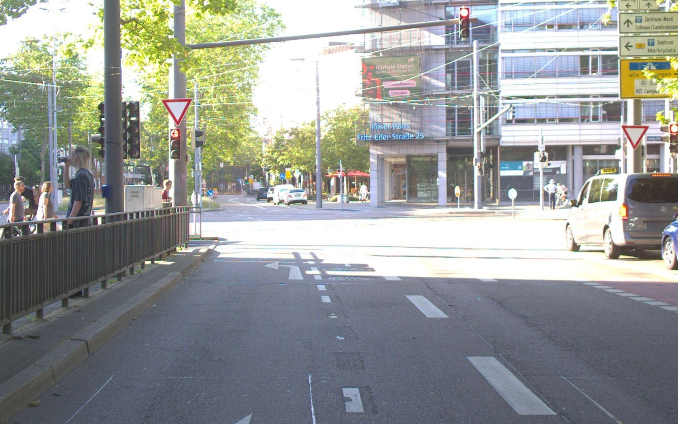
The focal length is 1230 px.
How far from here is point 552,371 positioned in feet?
33.7

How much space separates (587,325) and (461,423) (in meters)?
6.17

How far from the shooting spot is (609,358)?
36.4 feet

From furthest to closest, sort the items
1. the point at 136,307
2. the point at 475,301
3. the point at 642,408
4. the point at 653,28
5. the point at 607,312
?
1. the point at 653,28
2. the point at 475,301
3. the point at 607,312
4. the point at 136,307
5. the point at 642,408

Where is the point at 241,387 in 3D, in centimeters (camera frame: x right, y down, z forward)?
(-74, 133, 936)

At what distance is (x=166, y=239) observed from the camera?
22.6 metres

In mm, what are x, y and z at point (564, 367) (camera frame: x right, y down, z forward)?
(1920, 1320, 10488)

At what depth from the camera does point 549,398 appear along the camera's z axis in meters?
8.97

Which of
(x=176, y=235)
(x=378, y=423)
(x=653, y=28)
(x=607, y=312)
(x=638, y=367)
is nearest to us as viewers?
(x=378, y=423)

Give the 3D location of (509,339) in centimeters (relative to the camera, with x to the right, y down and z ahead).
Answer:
(172, 127, 1238)

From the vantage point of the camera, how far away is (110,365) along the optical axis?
410 inches

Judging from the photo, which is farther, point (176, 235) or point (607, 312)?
point (176, 235)

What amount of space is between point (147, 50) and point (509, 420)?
18429 millimetres

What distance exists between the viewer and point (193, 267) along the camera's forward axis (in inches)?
837

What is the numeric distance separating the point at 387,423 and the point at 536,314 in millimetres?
7073

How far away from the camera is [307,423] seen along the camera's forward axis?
799 cm

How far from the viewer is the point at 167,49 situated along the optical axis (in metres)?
22.8

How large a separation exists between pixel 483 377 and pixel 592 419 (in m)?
1.74

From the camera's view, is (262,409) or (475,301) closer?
(262,409)

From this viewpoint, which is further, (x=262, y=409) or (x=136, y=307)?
(x=136, y=307)

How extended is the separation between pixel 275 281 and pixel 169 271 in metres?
1.87

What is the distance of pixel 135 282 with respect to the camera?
17.4m

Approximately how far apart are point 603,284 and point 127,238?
7589 millimetres
